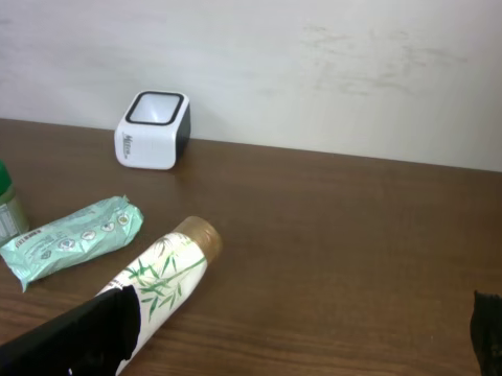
Would advancing the gripper 300 millimetres along its pointing direction leave the fingertips short of the point level with the green packet? -> nope
Relative to the gripper, is the green packet positioned on the left or the right in this image? -> left
